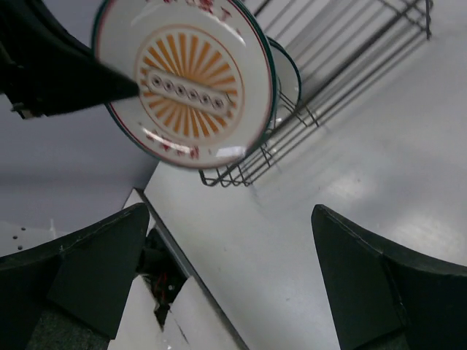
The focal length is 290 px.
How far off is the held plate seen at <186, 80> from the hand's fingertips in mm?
around 150 mm
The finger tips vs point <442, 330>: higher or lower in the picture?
higher
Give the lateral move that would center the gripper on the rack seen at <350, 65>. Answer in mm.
right: 185 mm
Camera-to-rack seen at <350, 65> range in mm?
around 468 mm
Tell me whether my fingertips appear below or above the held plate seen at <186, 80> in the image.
below
